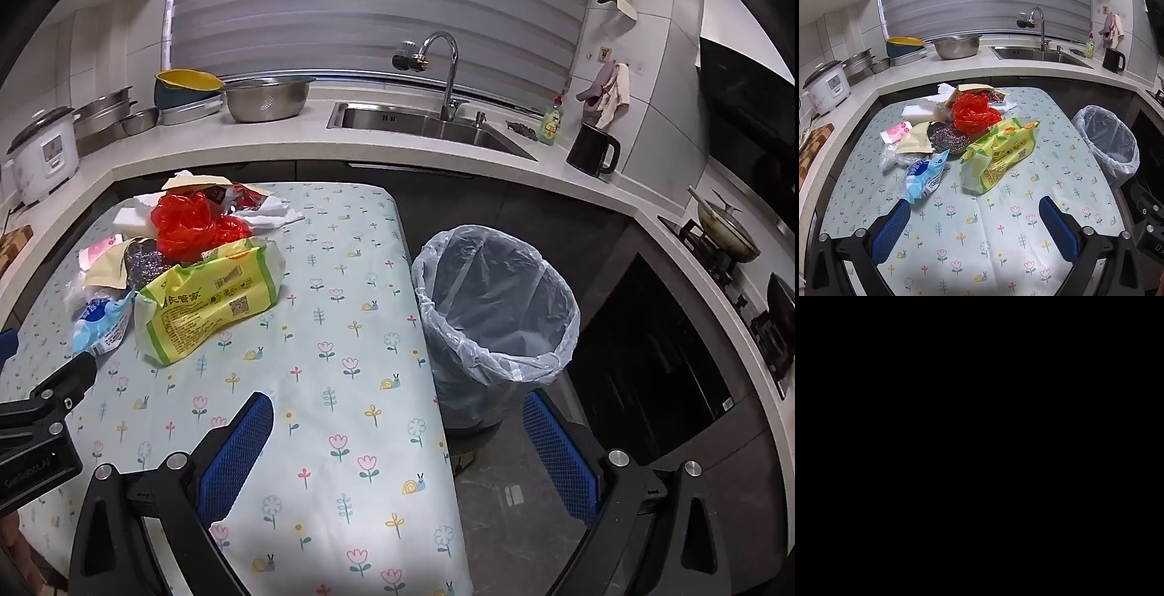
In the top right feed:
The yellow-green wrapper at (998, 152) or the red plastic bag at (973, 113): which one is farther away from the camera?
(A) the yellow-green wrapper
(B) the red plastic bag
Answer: B
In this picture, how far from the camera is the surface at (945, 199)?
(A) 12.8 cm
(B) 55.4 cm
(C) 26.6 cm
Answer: C
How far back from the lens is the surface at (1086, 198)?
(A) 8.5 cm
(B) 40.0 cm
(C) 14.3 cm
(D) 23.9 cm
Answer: D
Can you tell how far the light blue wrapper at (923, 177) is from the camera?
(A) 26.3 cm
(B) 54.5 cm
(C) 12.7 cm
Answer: A
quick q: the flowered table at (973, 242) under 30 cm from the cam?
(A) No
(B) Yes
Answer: B
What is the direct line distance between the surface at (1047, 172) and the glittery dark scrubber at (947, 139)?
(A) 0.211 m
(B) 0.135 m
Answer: A
